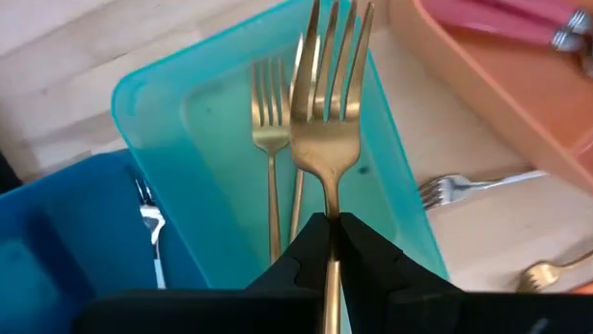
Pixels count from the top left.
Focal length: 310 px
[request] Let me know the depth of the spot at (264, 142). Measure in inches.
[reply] roughly 8.2in
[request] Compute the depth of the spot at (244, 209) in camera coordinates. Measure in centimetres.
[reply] roughly 23.3cm
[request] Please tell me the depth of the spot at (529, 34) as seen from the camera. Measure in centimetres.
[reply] roughly 17.9cm
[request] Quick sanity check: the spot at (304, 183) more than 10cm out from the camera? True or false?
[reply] true
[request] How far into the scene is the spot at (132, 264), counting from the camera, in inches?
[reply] roughly 9.7in
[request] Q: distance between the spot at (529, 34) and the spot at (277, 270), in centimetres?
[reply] roughly 20.6cm
